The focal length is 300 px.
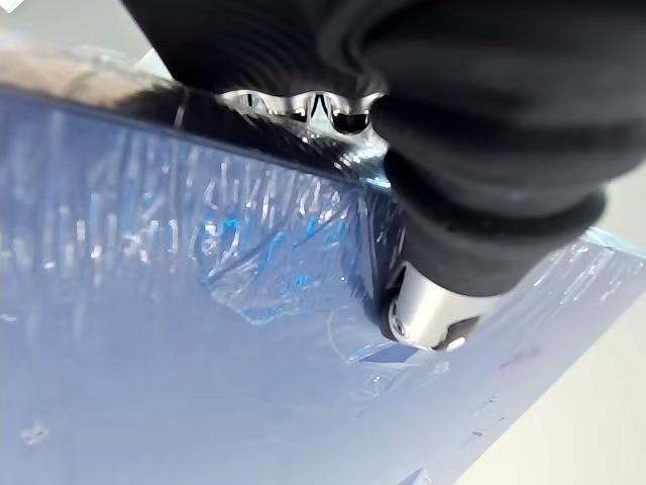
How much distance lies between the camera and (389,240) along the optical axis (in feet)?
0.28

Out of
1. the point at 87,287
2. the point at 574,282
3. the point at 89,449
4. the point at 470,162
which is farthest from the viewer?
the point at 574,282

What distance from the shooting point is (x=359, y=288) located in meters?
0.09

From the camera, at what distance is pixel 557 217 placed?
61 millimetres

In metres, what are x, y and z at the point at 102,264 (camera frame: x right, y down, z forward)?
(-0.064, 0.004, 0.086)

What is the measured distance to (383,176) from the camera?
0.276ft

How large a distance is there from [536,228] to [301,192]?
57 millimetres

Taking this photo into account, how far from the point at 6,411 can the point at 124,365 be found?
0.04m

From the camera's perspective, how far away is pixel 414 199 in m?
0.07

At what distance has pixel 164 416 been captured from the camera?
0.386 feet

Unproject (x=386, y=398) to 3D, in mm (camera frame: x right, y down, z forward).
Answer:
(31, 85, 176)

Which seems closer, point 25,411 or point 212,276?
point 212,276

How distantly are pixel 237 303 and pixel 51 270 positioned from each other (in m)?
0.05

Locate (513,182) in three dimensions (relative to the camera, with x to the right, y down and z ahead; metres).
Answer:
(0.037, -0.014, 0.063)

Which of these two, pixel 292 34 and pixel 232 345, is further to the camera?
pixel 232 345

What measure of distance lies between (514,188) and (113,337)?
4.62 inches

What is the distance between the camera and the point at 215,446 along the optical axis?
0.13 metres

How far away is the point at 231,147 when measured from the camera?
6.4 cm

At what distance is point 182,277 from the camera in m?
0.08

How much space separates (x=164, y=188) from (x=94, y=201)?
0.84 inches

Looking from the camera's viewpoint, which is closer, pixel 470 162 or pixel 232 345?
pixel 470 162

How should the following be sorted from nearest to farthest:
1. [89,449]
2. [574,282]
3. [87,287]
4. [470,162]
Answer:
1. [470,162]
2. [87,287]
3. [89,449]
4. [574,282]

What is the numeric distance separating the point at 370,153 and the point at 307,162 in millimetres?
33
